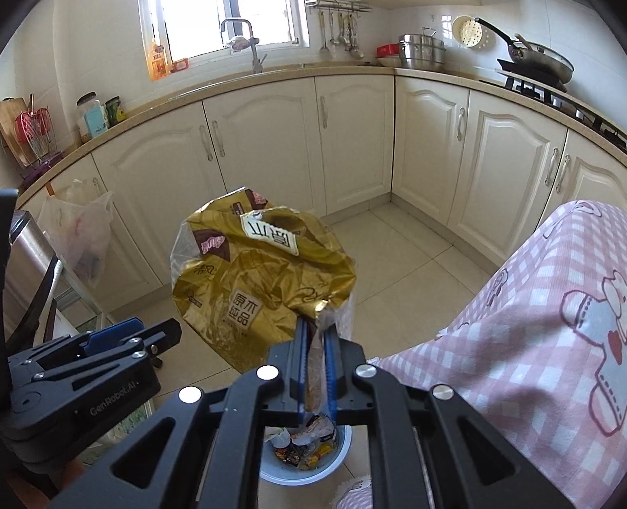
**Question:** Depth check: which is nearer the camera, pixel [433, 202] or pixel [334, 105]?
**Answer:** pixel [334, 105]

**Question:** Is pixel [429, 354] further back in the scene than pixel [362, 123]? True or false?
**Answer:** false

**Question:** What's the distance to pixel [215, 57] from the camera position? (in centimeters) Just the number.
**Answer:** 95.6

**Question:** Give me the range from the camera to pixel [470, 74]. (in centimeters) Just the number.
**Answer:** 93.6

**Question:** Give me the range from the camera to pixel [309, 437]. (in centimeters) Just the number.
**Answer:** 51.4

**Question:** Straight-line distance, pixel [433, 202] to pixel [362, 123]? (in centimeters) Just the number.
**Answer:** 50.3

